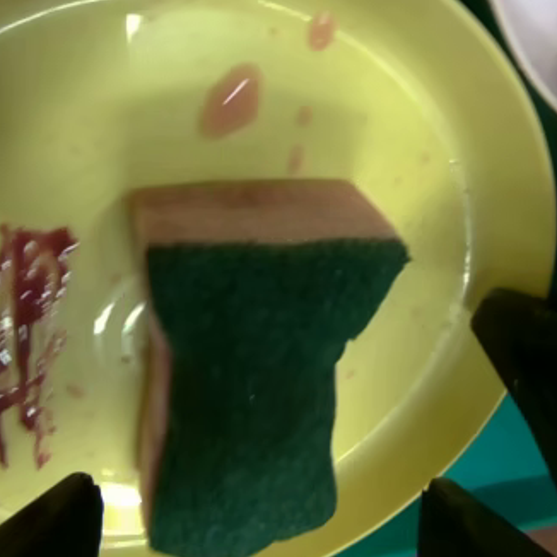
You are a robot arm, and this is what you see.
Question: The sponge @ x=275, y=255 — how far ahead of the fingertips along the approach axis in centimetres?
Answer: ~2.8 cm.

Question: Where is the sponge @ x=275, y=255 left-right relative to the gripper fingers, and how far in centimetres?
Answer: Right 0.4 cm.

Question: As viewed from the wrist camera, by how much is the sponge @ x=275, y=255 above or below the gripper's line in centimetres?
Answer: Up 3.5 cm.

